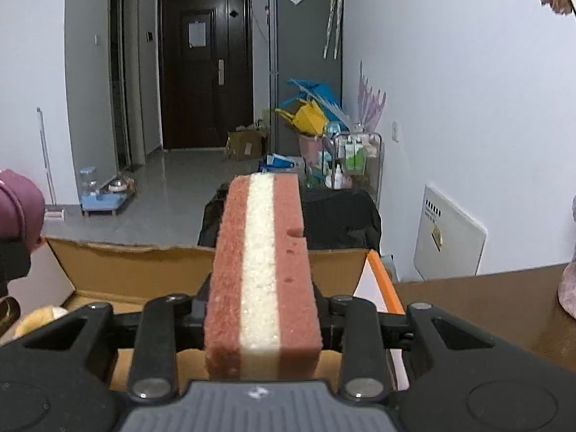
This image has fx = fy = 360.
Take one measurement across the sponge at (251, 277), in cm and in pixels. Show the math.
Real size ≈ 2.9 cm
Edges: (211, 279), (309, 275)
Apparent size = √((309 − 211)² + (279 − 275)²) = 98 px
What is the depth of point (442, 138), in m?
1.124
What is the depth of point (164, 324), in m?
0.082
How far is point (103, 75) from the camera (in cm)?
287.9
